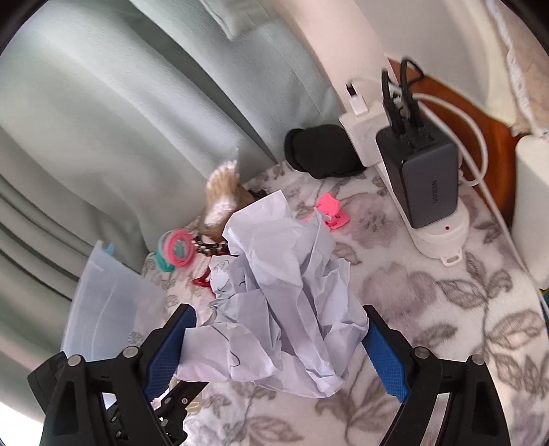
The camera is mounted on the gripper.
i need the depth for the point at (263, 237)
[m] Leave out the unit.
0.101
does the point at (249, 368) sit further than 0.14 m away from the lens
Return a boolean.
False
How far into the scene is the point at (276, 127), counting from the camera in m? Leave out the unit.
0.289
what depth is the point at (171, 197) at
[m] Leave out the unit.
0.385
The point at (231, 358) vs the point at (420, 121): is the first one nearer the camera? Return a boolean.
True
